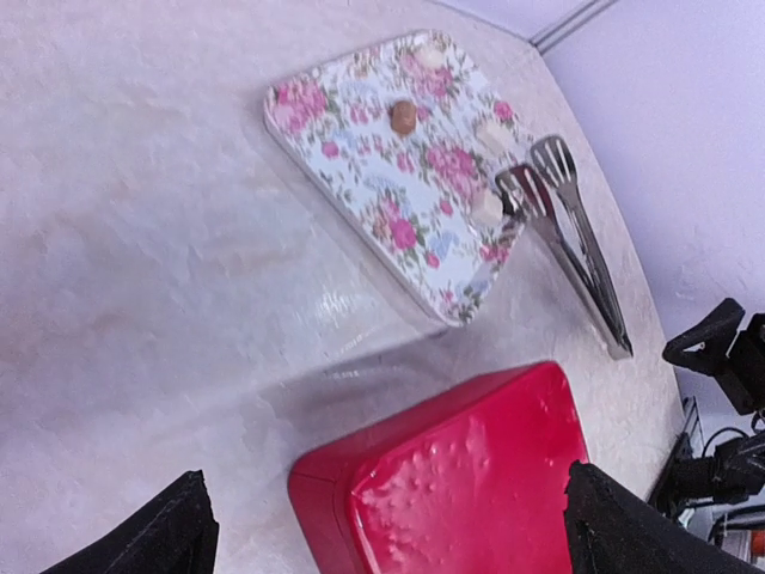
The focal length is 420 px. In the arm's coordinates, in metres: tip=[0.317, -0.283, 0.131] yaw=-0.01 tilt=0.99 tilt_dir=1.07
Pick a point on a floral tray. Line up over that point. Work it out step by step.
Floral tray: at (404, 190)
Going straight down, the gripper lands at: (239, 467)
Gap right in the picture ≈ 0.108 m
Gap up in the picture ≈ 0.196 m
Picture right, in the arm's axes = (cos(yaw), sin(yaw)) = (cos(-0.01), sin(-0.01)) = (1.000, -0.010)
Picture up, in the arm's axes = (-sin(yaw), cos(yaw)) = (0.010, 1.000)
Move = gap right × picture right + gap up × picture up = 0.108 × (1.000, -0.010) + 0.196 × (0.010, 1.000) = (0.110, 0.195) m
Target = tip + move = (0.317, -0.283) + (0.110, 0.195) = (0.427, -0.088) m
Distance to move = √(0.110² + 0.195²) = 0.224 m
Lined up before the move (within 0.02 m)? 0.224 ≥ 0.02, so no
